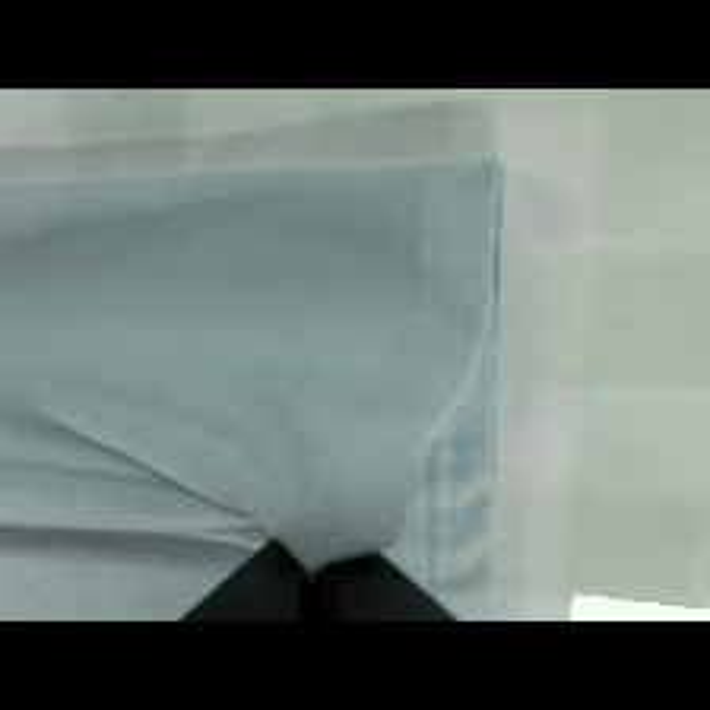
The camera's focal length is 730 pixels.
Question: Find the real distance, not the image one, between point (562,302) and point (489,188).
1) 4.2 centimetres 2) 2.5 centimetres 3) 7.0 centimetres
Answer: 1

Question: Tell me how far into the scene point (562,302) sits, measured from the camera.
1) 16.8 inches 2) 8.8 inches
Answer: 2

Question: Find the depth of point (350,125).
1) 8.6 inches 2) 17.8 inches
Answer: 1

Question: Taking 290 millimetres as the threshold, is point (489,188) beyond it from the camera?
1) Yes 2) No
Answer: 2

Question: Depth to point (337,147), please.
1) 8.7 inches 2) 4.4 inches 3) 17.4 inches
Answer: 1

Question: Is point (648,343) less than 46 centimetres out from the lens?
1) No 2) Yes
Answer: 2

